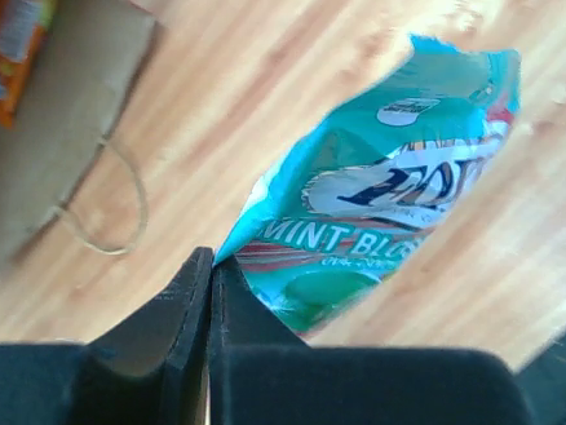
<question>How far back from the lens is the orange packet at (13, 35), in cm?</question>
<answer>46.6cm</answer>
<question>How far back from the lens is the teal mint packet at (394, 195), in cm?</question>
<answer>14.7cm</answer>
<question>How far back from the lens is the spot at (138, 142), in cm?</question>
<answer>42.2cm</answer>
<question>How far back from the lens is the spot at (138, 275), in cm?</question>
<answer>40.6cm</answer>
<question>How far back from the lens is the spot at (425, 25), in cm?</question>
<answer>34.0cm</answer>
